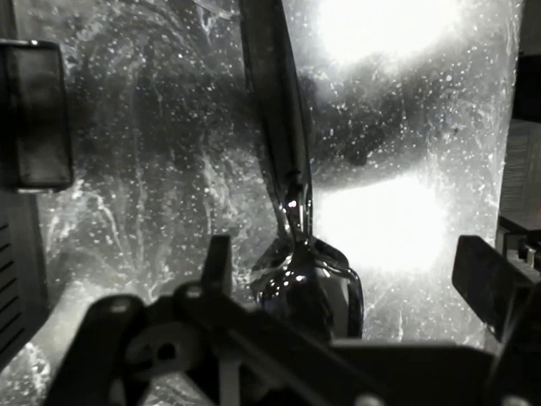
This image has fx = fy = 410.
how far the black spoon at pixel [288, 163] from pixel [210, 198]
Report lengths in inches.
2.0
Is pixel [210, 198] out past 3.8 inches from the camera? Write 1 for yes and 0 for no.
1
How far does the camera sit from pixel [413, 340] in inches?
10.5
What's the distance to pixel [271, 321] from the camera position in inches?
3.7
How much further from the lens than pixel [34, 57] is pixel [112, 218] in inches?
1.3
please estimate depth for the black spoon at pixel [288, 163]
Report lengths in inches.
8.5
